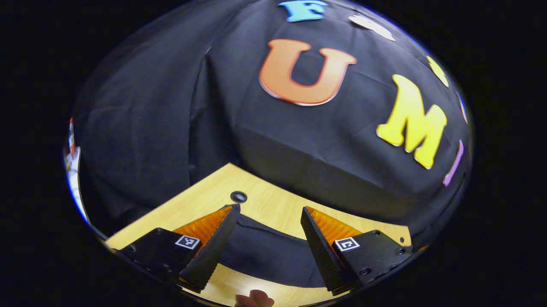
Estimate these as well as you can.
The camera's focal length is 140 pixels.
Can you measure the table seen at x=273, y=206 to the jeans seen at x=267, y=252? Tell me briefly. Somewhere around 7.1 inches.
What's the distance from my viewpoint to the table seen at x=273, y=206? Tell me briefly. About 16.1 inches from the camera.
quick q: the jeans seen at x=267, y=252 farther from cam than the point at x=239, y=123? No
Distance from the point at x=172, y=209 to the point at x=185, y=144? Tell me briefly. Around 15.7 inches, point to point.
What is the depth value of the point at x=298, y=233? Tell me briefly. It's roughly 12.9 inches from the lens.
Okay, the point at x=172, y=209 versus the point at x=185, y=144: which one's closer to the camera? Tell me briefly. The point at x=172, y=209 is nearer the lens.
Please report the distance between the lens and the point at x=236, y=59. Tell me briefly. Its depth is about 15.8 inches.
